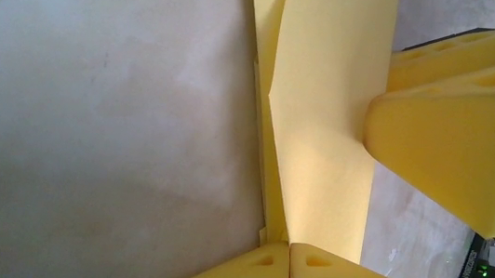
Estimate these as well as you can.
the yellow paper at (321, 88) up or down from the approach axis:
up
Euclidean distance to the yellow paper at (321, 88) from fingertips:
45 millimetres
